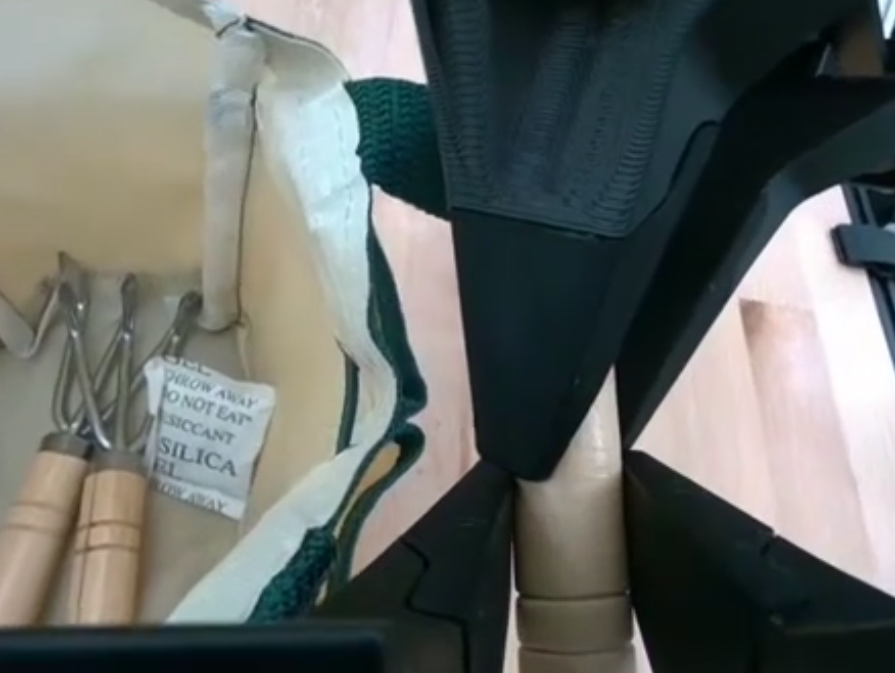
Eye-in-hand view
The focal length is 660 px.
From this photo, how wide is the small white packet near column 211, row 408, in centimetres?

Approximately 3.6 cm.

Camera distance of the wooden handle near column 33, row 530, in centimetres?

It's 20.0 cm away.

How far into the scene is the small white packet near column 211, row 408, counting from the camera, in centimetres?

I'd say 22.2 cm.

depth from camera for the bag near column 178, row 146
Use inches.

I'd estimate 7.1 in.

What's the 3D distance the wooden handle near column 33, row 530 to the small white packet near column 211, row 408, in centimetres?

Somewhere around 6.2 cm.

